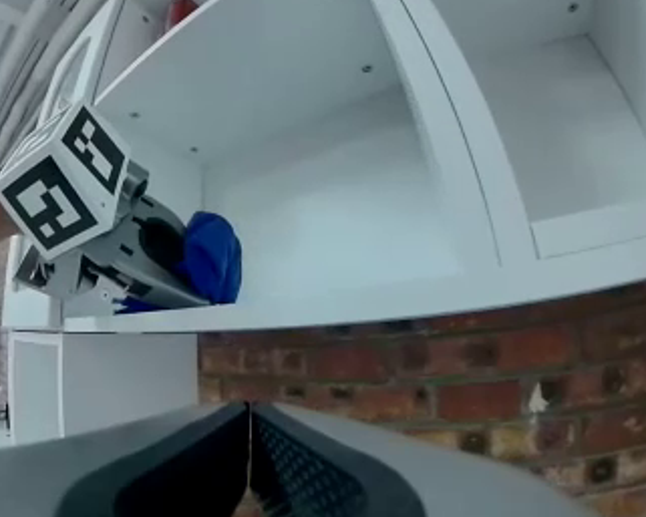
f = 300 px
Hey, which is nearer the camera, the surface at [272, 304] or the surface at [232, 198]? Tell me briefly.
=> The surface at [272, 304] is the nearer one.
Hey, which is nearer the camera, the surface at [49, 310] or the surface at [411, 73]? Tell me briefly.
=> The surface at [411, 73] is the nearer one.
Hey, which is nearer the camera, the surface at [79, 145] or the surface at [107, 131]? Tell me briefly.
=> The surface at [79, 145] is the nearer one.
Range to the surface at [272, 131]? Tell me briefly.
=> Close to 0.478 m.
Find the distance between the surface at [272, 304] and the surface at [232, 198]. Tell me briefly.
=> approx 0.390 m
